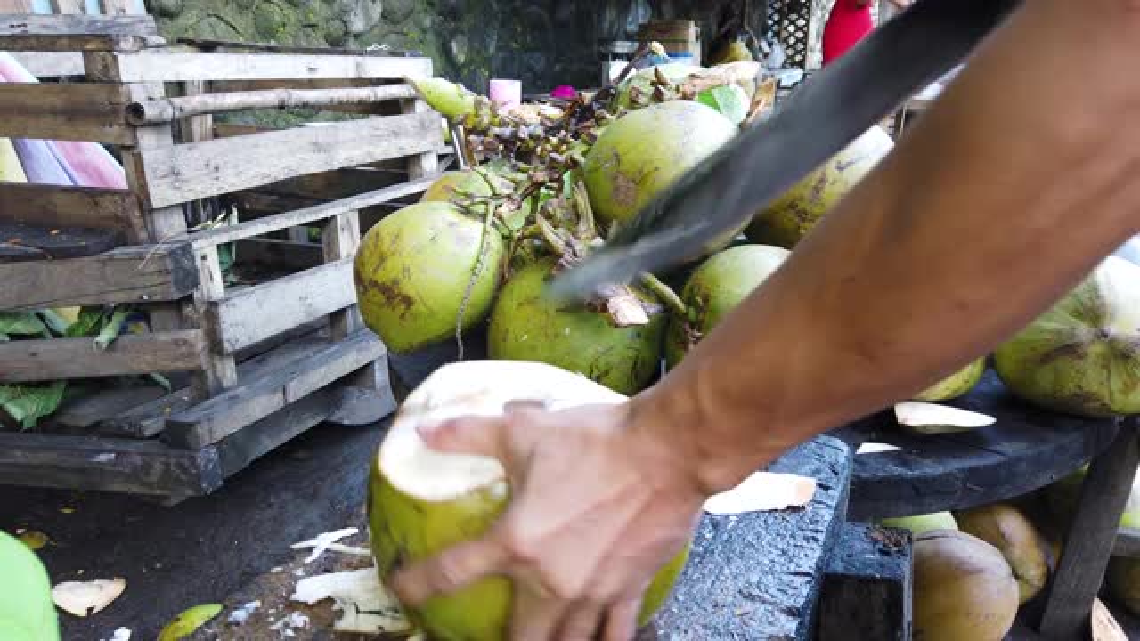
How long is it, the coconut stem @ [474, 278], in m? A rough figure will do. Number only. 0.2
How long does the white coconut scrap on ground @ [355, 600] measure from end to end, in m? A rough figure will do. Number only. 0.1
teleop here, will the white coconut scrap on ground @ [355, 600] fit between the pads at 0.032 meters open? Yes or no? no
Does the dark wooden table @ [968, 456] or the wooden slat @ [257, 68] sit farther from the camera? wooden slat
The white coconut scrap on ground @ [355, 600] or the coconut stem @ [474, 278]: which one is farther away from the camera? coconut stem
